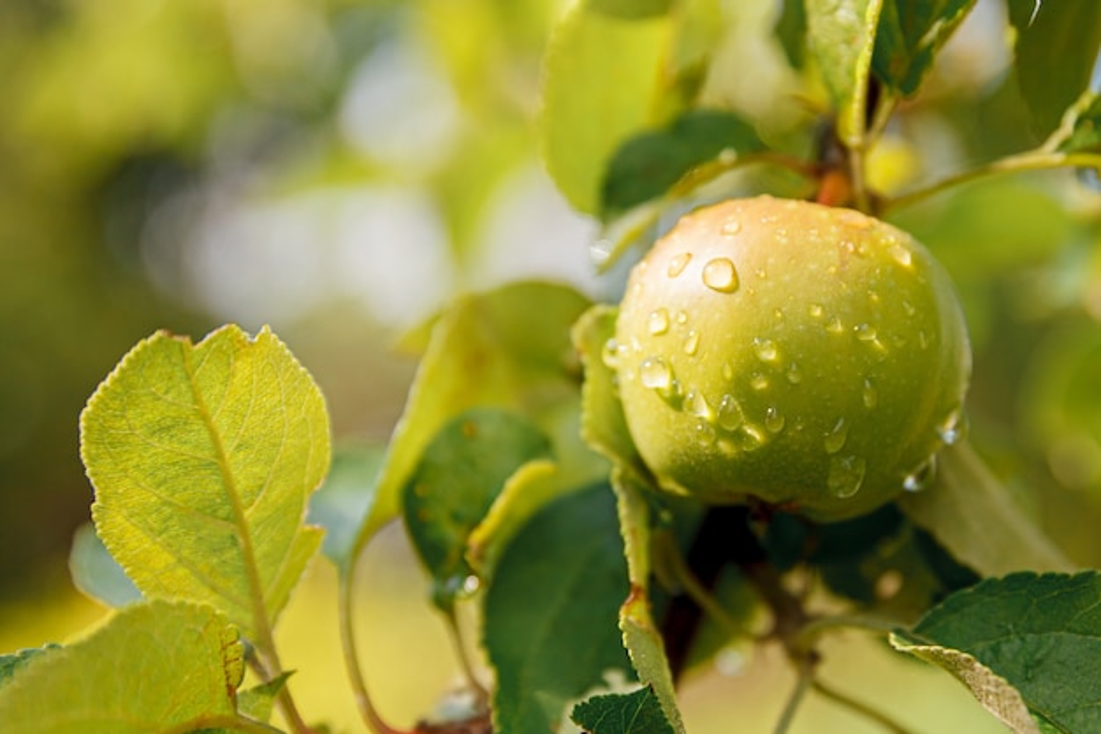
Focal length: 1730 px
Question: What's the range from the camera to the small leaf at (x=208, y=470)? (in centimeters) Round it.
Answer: approx. 32 centimeters

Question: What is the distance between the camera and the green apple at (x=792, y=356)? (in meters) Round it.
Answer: approx. 0.32 meters

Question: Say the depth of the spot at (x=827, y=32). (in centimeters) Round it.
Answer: approx. 35 centimeters

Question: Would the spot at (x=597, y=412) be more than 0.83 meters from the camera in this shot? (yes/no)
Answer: no

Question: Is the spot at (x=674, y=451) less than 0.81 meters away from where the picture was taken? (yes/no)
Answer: yes

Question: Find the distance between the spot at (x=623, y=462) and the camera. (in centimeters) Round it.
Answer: approx. 35 centimeters

